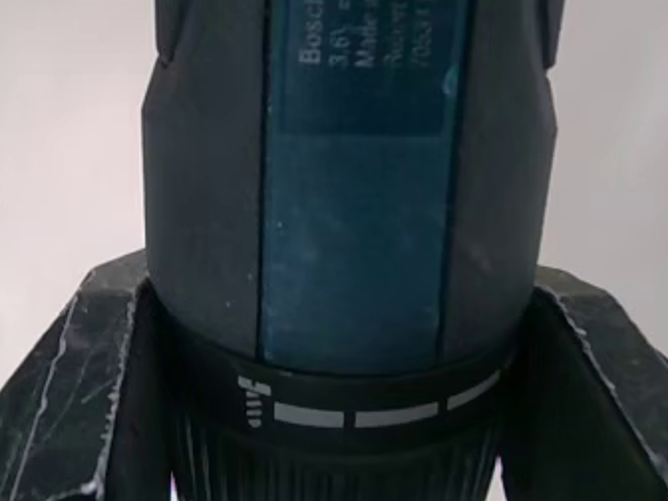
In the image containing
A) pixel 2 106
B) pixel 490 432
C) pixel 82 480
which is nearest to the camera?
pixel 82 480

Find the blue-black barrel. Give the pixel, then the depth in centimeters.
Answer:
(350, 50), 5.8 centimeters

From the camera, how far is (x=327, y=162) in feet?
0.201

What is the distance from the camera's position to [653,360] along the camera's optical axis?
0.233ft

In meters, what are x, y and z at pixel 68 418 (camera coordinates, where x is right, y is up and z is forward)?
(-0.021, -0.013, 0.062)

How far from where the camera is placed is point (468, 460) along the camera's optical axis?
0.259 ft

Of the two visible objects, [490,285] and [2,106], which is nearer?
[490,285]

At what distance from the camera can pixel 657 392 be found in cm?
6.8

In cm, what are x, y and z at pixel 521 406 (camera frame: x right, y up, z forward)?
(1.9, -1.6, 8.3)

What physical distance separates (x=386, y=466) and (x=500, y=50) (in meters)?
0.038

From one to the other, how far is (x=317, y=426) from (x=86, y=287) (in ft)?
0.088

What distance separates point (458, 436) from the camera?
0.076m

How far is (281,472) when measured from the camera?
7.4 centimetres

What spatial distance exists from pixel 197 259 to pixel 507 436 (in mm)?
41

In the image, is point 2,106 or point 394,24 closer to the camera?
point 394,24

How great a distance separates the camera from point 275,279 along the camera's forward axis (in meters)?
0.065

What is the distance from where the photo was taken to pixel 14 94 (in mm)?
121
